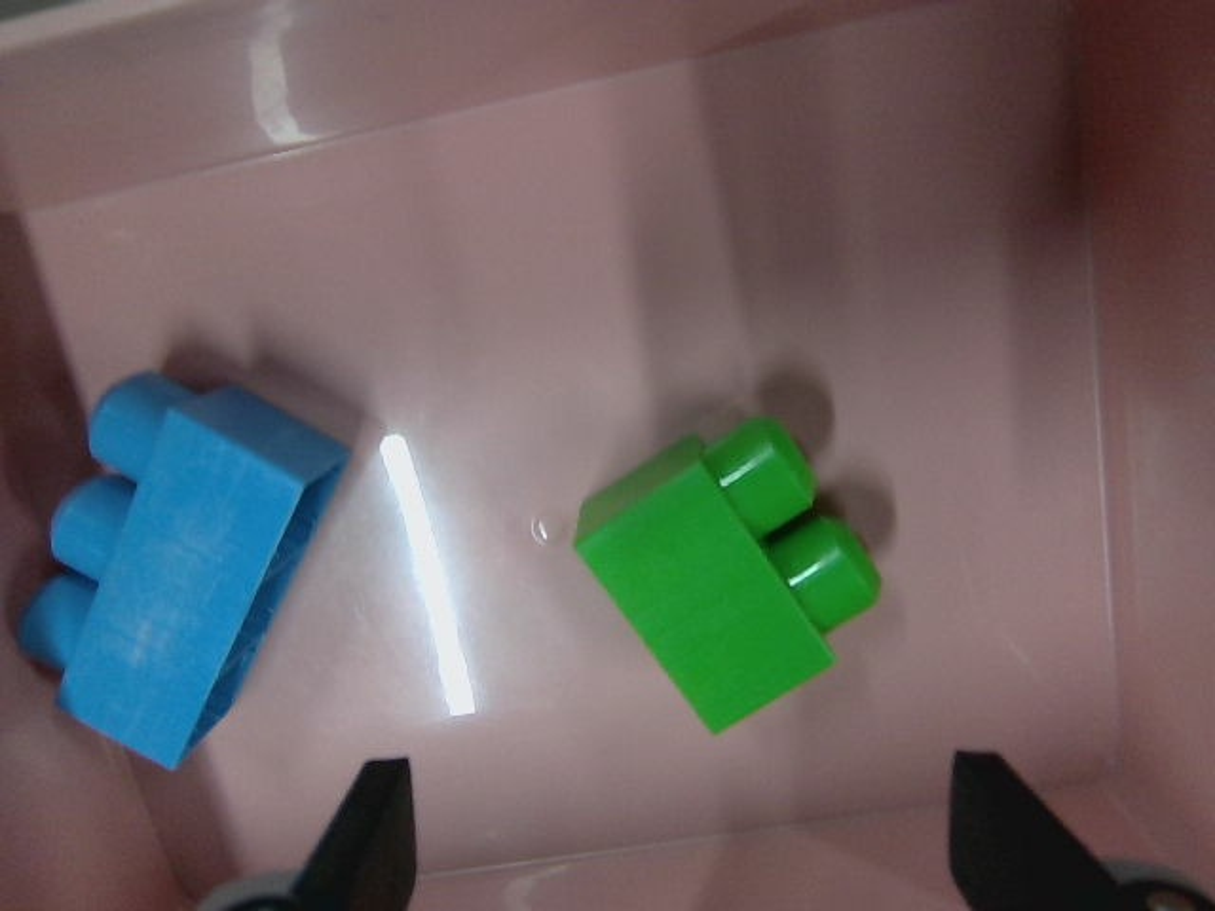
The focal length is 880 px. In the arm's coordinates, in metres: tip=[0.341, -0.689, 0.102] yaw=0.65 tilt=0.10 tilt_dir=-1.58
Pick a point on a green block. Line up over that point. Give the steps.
Green block: pixel (707, 545)
Going straight down, the gripper lands at: (673, 635)
Offset right in the image: about 0.009 m
Offset up in the image: about 0.025 m
Image right, in the arm's axes = (cos(yaw), sin(yaw)) = (cos(0.65), sin(0.65)) = (0.796, 0.605)
Image up, in the arm's axes = (-sin(yaw), cos(yaw)) = (-0.605, 0.796)
Move = offset right * image right + offset up * image up = 0.009 * (0.796, 0.605) + 0.025 * (-0.605, 0.796) = (-0.008, 0.025) m
Target = tip + move = (0.341, -0.689) + (-0.008, 0.025) = (0.333, -0.664) m
Distance to move = sqrt((-0.008)^2 + 0.025^2) = 0.026 m
Lined up to begin with (within 0.02 m)? 0.026 >= 0.02, so no
